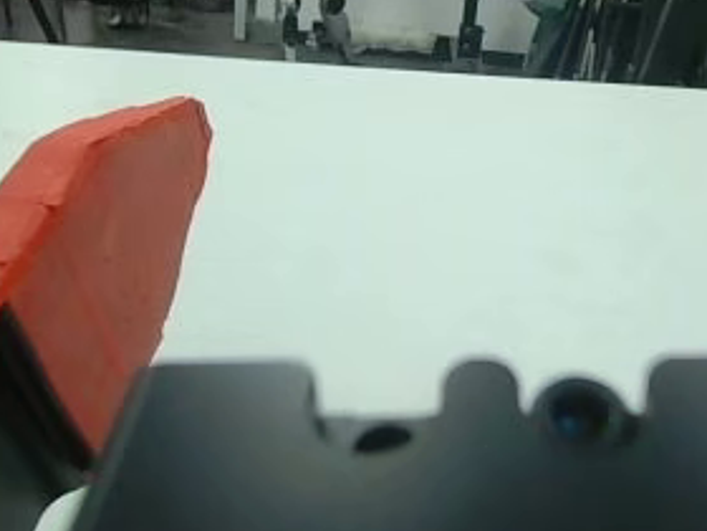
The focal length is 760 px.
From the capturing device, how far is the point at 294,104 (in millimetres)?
575

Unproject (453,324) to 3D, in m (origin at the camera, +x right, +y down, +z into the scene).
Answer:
(0.039, 0.023, 0.299)

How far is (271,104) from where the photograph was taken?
570mm

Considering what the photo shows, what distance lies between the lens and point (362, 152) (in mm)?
484

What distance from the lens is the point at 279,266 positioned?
335mm

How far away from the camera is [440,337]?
0.290 m

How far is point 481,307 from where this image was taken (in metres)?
0.314

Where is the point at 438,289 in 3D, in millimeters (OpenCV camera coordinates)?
(36, 10, 324)

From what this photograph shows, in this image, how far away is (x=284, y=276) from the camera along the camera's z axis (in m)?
0.327

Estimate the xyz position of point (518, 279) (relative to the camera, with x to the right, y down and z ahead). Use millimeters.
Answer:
(74, 7, 339)

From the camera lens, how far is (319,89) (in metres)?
0.626

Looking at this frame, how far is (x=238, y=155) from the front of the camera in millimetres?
462
